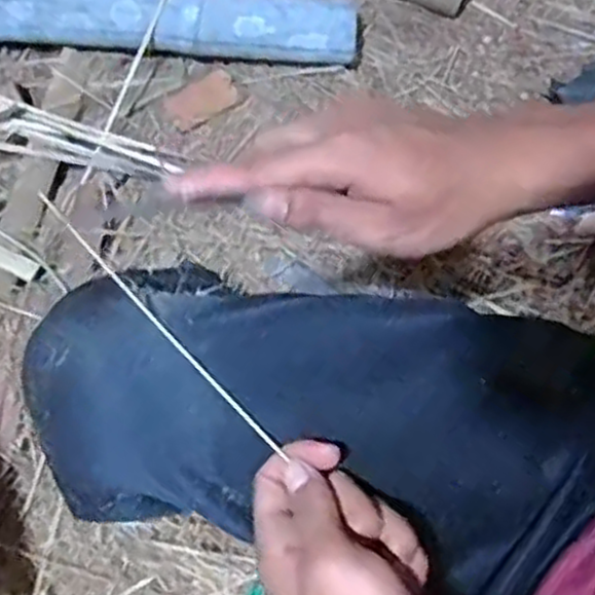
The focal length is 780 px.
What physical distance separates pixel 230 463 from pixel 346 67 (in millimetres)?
684

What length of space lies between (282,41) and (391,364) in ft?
1.956

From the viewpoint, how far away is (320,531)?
0.333 meters

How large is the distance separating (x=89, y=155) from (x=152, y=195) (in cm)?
8.6

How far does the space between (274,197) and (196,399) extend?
0.109 metres

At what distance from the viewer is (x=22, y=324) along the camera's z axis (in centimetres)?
81.6

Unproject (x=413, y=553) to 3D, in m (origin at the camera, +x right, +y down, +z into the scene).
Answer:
(0.053, 0.117, 0.363)

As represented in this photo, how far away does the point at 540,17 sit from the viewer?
3.360ft

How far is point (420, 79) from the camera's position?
3.244ft

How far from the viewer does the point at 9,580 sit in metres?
0.757

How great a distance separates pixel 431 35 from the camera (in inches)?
39.57

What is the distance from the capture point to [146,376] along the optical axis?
38.9 cm

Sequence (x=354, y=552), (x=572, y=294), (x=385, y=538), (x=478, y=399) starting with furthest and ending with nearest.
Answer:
(x=572, y=294) > (x=478, y=399) > (x=385, y=538) > (x=354, y=552)

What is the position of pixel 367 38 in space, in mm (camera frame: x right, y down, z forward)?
(89, -333, 999)

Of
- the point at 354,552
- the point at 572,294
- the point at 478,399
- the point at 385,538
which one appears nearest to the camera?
the point at 354,552

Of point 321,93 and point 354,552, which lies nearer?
point 354,552

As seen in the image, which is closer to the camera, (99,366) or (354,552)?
(354,552)

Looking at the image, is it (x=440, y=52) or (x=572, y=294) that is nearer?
(x=572, y=294)

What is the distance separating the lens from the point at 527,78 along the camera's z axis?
3.305 feet

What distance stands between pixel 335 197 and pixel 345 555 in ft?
0.509

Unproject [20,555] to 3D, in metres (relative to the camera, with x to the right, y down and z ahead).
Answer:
(-0.277, 0.258, 0.776)

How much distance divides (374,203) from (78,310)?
16.5 centimetres

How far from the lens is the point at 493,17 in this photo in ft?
3.345
